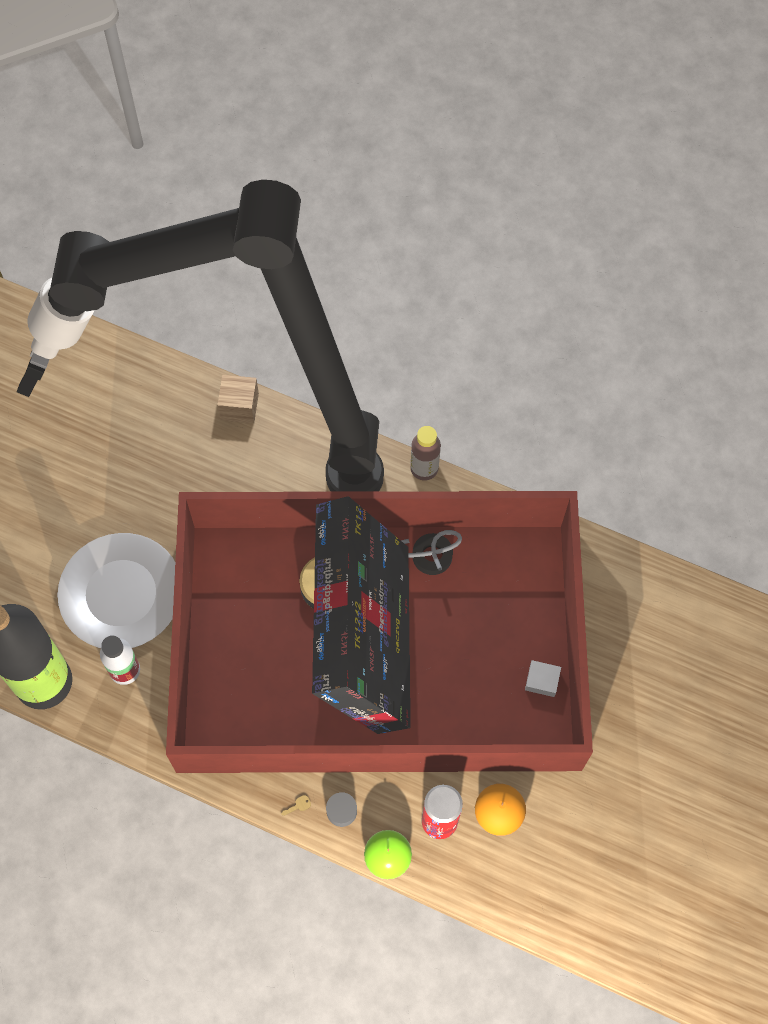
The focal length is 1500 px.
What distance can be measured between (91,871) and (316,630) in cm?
113.6

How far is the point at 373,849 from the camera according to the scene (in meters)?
2.116

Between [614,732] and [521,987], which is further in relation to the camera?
[521,987]

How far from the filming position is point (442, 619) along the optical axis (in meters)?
2.304

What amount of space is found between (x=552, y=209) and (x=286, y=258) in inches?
76.49

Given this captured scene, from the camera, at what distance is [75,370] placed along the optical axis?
8.091 ft

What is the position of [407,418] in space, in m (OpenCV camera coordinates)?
(0.052, -0.209, 3.346)

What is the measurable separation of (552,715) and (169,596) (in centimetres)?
61.1

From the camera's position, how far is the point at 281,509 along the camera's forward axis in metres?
2.290

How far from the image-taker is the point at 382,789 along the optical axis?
2207 mm

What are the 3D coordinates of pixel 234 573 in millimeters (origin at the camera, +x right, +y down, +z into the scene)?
(-232, 96, 2330)

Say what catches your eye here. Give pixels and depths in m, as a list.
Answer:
- bottle (425, 454): 2.311 m
- cube (238, 399): 2.387 m

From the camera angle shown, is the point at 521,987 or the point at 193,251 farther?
the point at 521,987

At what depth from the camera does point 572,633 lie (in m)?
2.232

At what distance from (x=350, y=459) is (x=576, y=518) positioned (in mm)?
349

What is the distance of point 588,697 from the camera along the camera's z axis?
2138 millimetres

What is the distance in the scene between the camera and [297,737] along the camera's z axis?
2.232 meters

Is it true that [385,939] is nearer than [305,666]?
No
